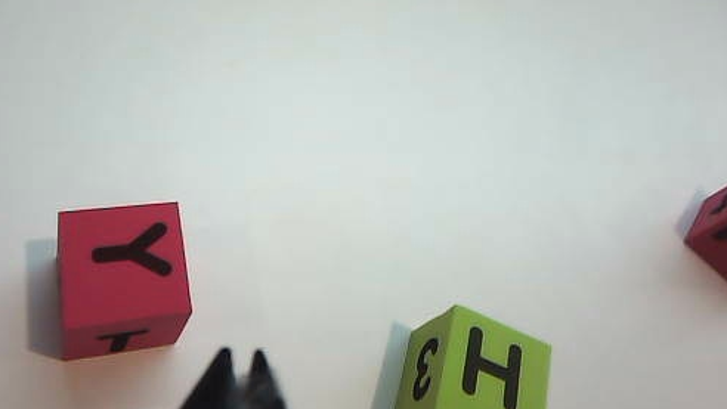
Slicing the image top to bottom at a point between the green block at 475,380 and the red block at 123,267, would the red block at 123,267 be in the left or right half?
Answer: Left
To get the green block at 475,380 out of the picture by the shortest sideways route, do I slide it right or left?
Answer: Right
To drag the red block at 123,267 toward the centre of the photo, which way should it be pulled, right or left?
Answer: Right
